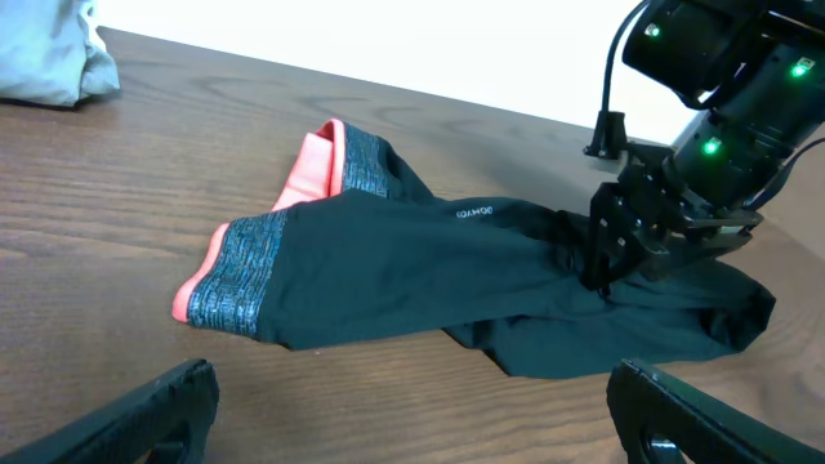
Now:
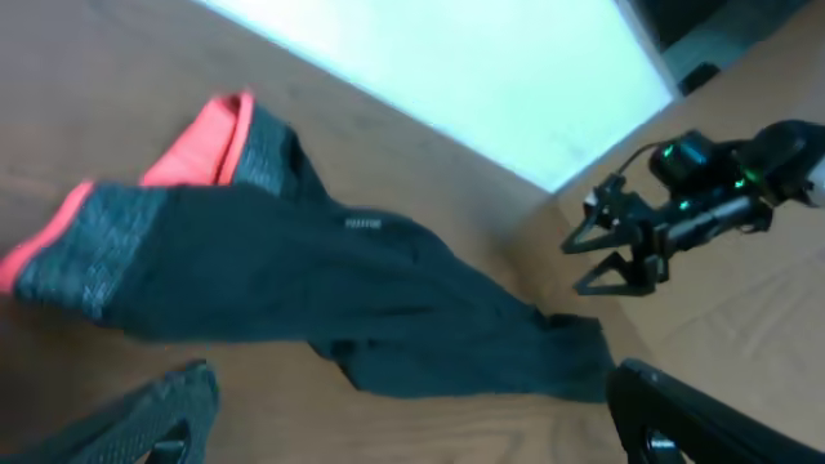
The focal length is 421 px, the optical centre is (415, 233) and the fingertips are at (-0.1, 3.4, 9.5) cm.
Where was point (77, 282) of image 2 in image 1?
[232, 303]
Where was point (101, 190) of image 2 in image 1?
[235, 223]
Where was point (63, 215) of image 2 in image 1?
[212, 251]
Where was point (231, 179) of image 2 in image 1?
[340, 192]
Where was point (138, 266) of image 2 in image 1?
[276, 281]
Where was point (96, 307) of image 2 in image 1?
[250, 322]
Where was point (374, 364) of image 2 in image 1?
[519, 344]
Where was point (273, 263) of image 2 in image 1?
[395, 259]
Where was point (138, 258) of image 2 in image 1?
[275, 274]
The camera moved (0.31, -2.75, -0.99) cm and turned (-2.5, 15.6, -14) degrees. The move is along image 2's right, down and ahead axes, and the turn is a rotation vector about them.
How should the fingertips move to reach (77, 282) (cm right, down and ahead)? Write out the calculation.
Same point in image 1: (232, 303)
Lens distortion: small
Without the rotation = (232, 303) rotated by (2.5, -15.6, 14) degrees = (63, 225)
Shift in y = 225 - 282 = -57 px
Pixels from centre = 225 - 233 = -8 px
Depth = (focal length * move down - pixels from centre * move ahead) / shift = (421 * (-2.75) - (-8) * (-0.99)) / (-57) = (-1157.75 - 7.92) / (-57) = -1165.67 / (-57) = 20.5 cm
Right of the camera ≈ -16.8 cm
Down from the camera ≈ 2.4 cm
From the fingertips = (right, down, depth) - fingertips = (-16.8, 2.4, 20.5) - (-0.1, 3.4, 9.5) = (-16.7, -1.0, 11.0) cm
Between the fingers? no
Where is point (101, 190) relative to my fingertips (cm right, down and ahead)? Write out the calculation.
Same point in image 1: (235, 223)
Lens distortion: small
Without the rotation = (235, 223) rotated by (2.5, -15.6, 14) degrees = (89, 134)
Shift in y = 134 - 190 = -56 px
Pixels from centre = 134 - 233 = -99 px
Depth = (focal length * move down - pixels from centre * move ahead) / shift = (421 * (-2.75) - (-99) * (-0.99)) / (-56) = (-1157.75 - 98.01) / (-56) = -1255.76 / (-56) = 22.4 cm
Right of the camera ≈ -17.0 cm
Down from the camera ≈ -2.3 cm
From the fingertips = (right, down, depth) - fingertips = (-17.0, -2.3, 22.4) - (-0.1, 3.4, 9.5) = (-16.9, -5.7, 12.9) cm
Between the fingers? no
